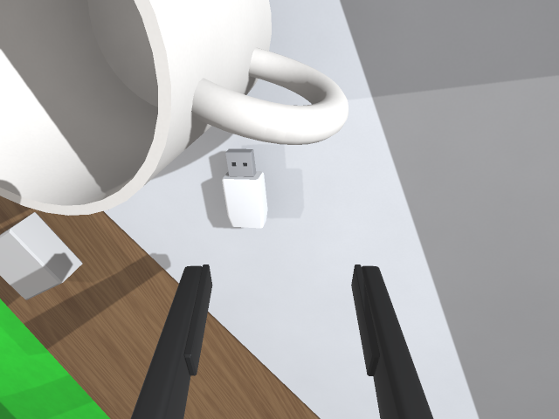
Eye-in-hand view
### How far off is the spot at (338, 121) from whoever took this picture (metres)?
0.105 m.

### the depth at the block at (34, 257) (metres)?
0.224 m.

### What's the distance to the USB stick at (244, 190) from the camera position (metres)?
0.180 m.

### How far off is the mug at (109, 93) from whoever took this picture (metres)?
0.163 m.

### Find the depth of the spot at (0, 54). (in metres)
0.125 m.

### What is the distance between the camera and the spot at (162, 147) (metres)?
0.089 m.

